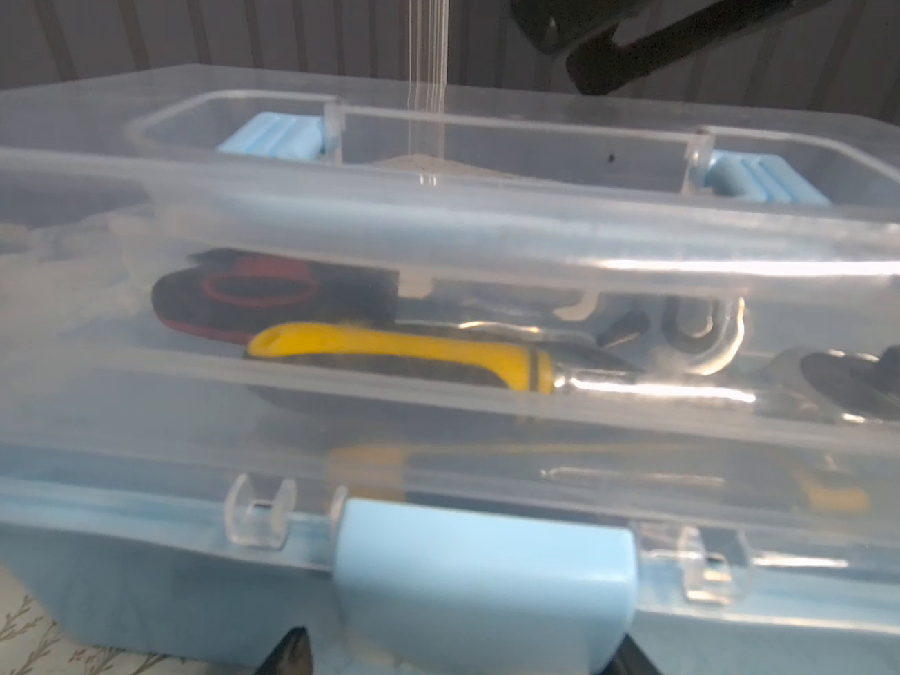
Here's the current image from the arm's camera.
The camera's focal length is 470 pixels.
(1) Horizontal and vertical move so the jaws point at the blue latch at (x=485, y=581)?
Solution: Right 0.5 centimeters, up 3.3 centimeters.
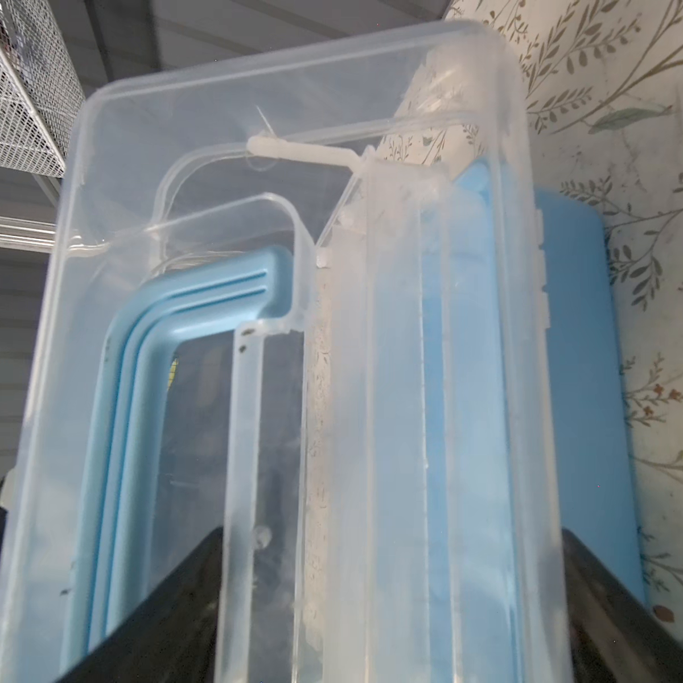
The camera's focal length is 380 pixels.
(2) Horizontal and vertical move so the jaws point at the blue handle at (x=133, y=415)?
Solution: Left 7.1 centimeters, up 2.0 centimeters.
